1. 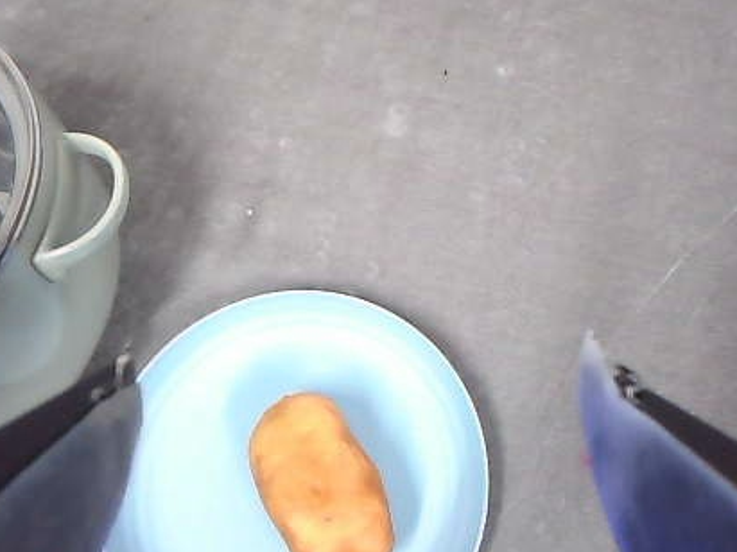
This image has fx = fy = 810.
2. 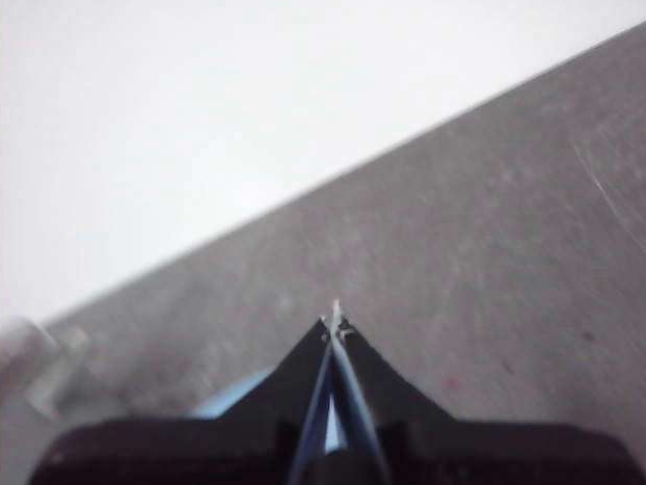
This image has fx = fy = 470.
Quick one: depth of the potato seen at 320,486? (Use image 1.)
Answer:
38.7 centimetres
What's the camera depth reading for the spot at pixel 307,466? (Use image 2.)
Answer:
7.6 centimetres
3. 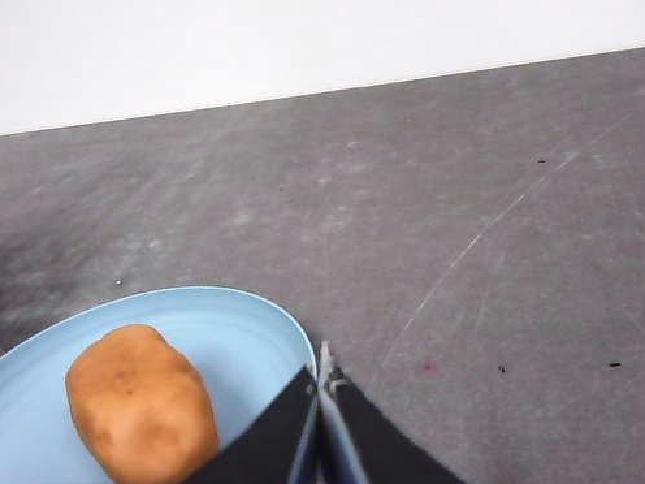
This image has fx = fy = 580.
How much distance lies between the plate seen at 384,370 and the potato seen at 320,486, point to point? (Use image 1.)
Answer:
9.3 centimetres
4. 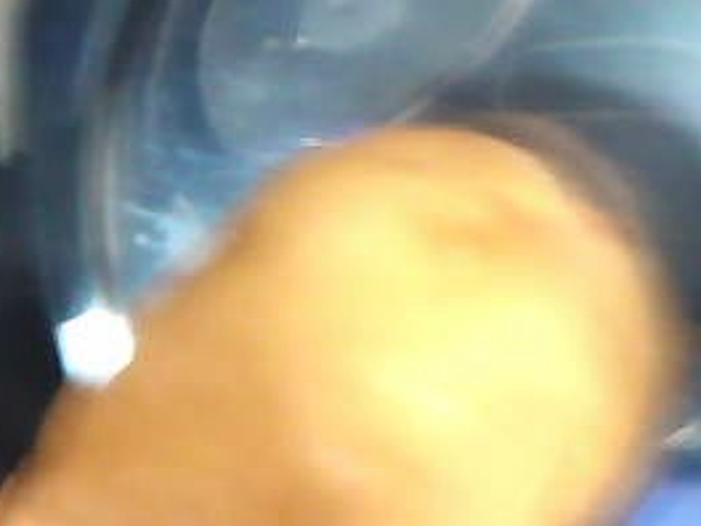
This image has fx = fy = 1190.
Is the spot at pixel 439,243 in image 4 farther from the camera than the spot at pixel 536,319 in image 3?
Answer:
nope
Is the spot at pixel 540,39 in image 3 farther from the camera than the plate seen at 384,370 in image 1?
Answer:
yep
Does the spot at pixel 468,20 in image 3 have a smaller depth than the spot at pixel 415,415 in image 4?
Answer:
nope
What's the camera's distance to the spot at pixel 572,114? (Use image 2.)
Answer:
54.6 centimetres
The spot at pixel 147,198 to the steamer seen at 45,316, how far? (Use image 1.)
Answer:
15.7 centimetres
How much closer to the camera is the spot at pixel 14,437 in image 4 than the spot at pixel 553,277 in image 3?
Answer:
16.4 centimetres
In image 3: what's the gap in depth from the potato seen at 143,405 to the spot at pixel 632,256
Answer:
11.6 centimetres
